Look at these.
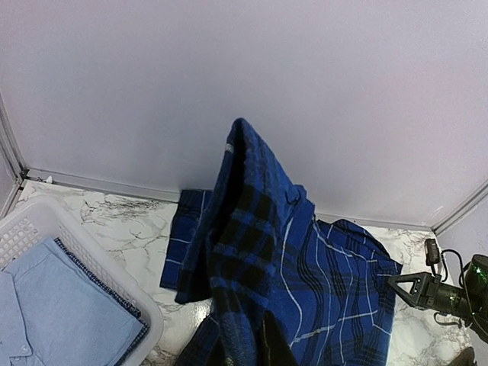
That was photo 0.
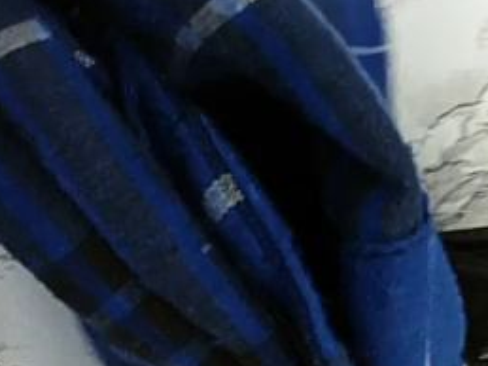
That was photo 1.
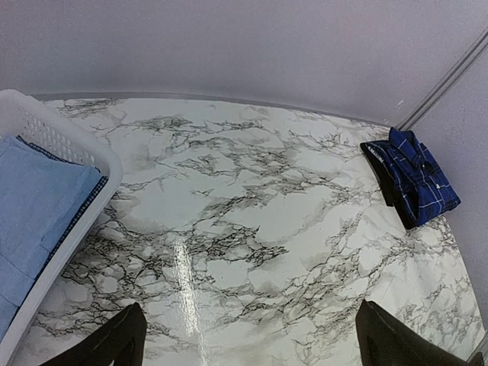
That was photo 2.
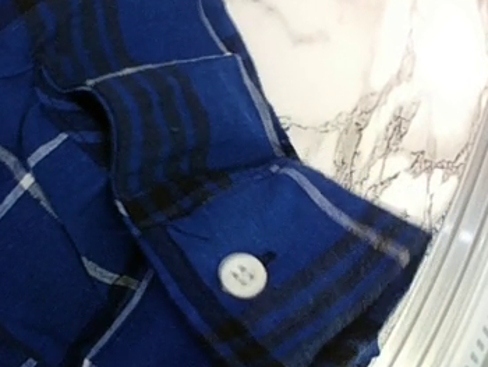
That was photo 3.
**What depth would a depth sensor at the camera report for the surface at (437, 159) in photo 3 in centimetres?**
Somewhere near 25.8 centimetres.

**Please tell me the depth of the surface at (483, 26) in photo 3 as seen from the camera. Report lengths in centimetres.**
That's 29.2 centimetres.

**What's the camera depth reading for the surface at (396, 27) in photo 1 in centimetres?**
Depth: 29.9 centimetres.

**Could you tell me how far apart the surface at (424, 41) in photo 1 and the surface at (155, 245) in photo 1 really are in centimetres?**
25.7 centimetres or so.

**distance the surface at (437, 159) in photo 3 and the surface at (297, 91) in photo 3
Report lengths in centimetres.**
10.9 centimetres

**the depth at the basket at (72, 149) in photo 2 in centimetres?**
About 25.1 centimetres.

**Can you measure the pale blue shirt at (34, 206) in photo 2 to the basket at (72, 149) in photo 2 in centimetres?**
Looks like 8.2 centimetres.

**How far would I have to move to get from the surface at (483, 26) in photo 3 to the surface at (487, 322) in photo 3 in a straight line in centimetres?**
Estimated: 20.9 centimetres.

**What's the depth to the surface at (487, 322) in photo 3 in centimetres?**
Approximately 30.9 centimetres.

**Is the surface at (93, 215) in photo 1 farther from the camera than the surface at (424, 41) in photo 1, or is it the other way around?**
The surface at (424, 41) in photo 1 is deeper.

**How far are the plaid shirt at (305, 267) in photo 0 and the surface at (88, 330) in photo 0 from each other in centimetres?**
36.1 centimetres or so.

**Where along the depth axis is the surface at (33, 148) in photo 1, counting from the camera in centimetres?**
The surface at (33, 148) in photo 1 sits about 7.7 centimetres away.

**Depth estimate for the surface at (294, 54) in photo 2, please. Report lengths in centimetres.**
The camera is 47.3 centimetres from the surface at (294, 54) in photo 2.

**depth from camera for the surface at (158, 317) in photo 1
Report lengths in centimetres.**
Looks like 8.6 centimetres.

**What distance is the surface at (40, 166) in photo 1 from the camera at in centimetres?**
7.9 centimetres or so.

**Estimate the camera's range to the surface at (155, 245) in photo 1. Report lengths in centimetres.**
The camera is 8.0 centimetres from the surface at (155, 245) in photo 1.

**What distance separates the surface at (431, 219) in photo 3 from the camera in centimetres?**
Roughly 25.7 centimetres from the viewpoint.

